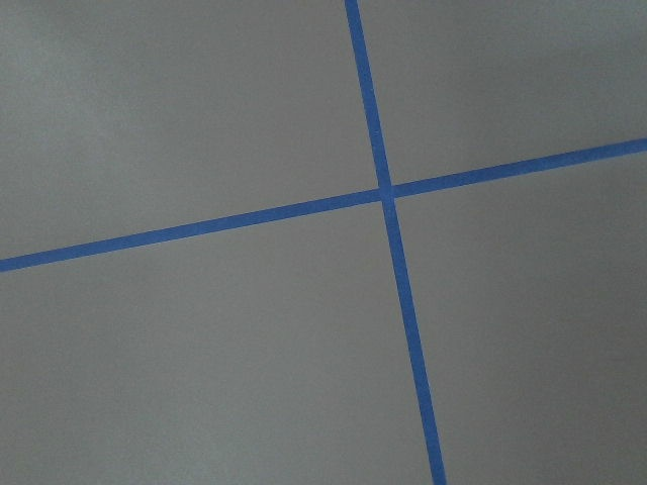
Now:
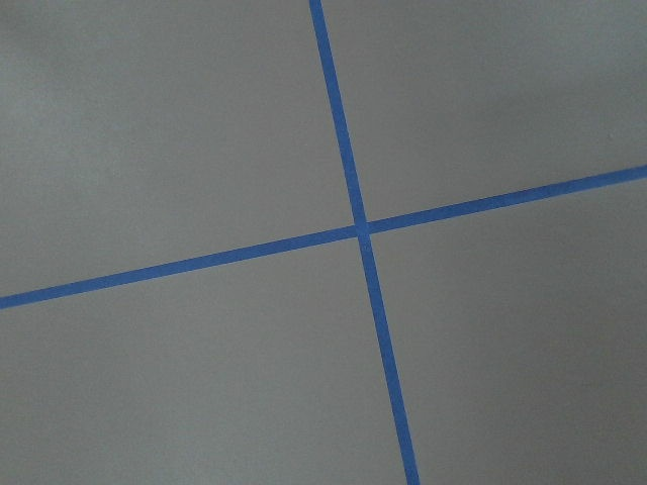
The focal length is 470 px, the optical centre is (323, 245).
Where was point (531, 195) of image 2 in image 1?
[566, 160]
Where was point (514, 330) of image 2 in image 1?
[544, 302]
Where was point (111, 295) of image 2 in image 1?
[119, 258]
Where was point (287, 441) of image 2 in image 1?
[303, 413]
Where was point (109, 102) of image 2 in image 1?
[119, 53]
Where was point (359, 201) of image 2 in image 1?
[384, 163]
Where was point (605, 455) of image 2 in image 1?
[635, 432]
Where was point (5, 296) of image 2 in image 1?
[6, 258]
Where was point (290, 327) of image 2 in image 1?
[308, 295]
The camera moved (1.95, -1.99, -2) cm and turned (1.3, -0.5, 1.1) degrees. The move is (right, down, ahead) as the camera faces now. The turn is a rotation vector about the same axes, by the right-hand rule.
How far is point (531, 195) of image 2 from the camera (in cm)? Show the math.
Match in image 1: (566, 160)
Lens distortion: small
Without the rotation = (566, 160) rotated by (-1.3, 0.5, -1.1) degrees = (569, 166)
Disparity in x = 569 − 531 = 38 px
Pixels from centre = 569 − 323 = 246 px
Depth = (focal length × move right − pixels from centre × move ahead) / disparity = (470 × 1.95 − 246 × (-2)) / 38 = (916.5 − (-492)) / 38 = 1408.5 / 38 = 37.1 cm
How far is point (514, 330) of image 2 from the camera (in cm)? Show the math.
Match in image 1: (544, 302)
Lens distortion: small
Without the rotation = (544, 302) rotated by (-1.3, 0.5, -1.1) degrees = (551, 309)
Disparity in x = 551 − 514 = 37 px
Pixels from centre = 551 − 323 = 228 px
Depth = (focal length × move right − pixels from centre × move ahead) / disparity = (470 × 1.95 − 228 × (-2)) / 37 = (916.5 − (-456)) / 37 = 1372.5 / 37 = 37.1 cm
